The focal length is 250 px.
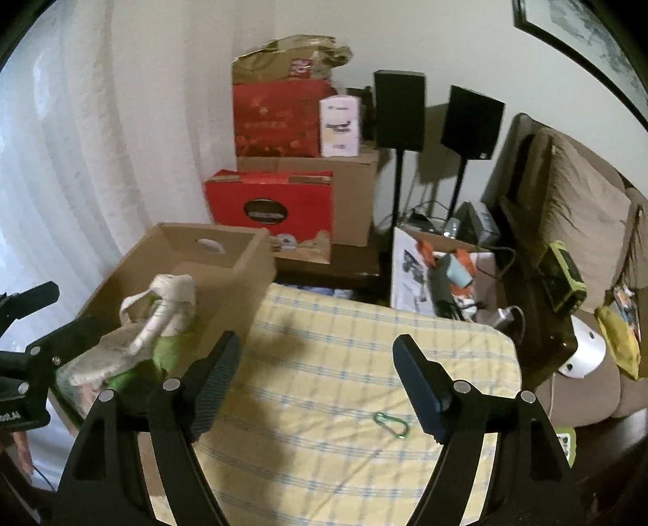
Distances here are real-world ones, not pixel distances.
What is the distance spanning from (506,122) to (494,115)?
0.231m

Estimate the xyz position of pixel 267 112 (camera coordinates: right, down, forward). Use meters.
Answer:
(-0.122, -0.383, 0.516)

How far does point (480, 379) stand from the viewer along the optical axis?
254 mm

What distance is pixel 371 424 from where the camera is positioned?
233 millimetres

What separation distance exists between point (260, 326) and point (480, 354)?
315 mm

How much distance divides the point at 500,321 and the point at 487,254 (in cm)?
24.8

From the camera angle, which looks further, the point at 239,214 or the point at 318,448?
the point at 239,214

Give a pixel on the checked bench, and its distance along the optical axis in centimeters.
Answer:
[344, 364], 29.1 centimeters

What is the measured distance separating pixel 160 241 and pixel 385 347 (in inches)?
16.23

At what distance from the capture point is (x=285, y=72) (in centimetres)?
45.2

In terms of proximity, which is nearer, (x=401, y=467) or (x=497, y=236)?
(x=401, y=467)

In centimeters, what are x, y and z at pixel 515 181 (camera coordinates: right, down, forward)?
(74.4, -32.8, 67.6)

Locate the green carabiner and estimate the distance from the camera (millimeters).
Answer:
(392,425), 230 millimeters

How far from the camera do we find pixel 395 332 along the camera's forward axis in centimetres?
32.1

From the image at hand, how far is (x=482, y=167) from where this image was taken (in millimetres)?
780

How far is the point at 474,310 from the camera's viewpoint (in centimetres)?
56.0

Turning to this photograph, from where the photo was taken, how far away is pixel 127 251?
33.9 centimetres

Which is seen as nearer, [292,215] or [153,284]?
[153,284]

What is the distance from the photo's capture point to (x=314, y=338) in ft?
1.051
